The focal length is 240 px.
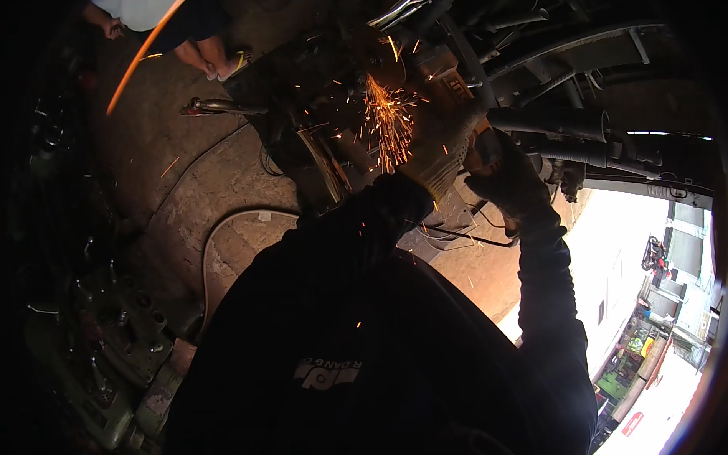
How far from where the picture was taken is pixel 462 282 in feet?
5.21

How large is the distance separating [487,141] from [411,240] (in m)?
0.58

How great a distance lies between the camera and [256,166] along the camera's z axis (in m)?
1.18

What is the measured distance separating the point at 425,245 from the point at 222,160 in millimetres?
1176

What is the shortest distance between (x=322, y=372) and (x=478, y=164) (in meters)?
0.30

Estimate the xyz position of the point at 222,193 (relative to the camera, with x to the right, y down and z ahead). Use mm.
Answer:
(-815, -199, 1181)

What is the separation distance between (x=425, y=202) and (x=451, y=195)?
616mm

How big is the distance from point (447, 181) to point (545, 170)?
0.48 metres

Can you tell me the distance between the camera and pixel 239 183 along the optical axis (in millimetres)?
1182

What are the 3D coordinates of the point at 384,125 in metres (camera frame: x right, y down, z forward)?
(0.030, -0.149, 0.321)

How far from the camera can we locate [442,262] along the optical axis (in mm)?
1471

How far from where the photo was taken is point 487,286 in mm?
1730

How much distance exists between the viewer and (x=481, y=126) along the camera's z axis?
255 millimetres

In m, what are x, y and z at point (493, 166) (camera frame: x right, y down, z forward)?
(0.172, -0.083, 0.275)

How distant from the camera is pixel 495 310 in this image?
6.273ft

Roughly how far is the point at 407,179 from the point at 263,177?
1150mm

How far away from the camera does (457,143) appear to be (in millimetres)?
233

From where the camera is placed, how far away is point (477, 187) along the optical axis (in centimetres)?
29.6
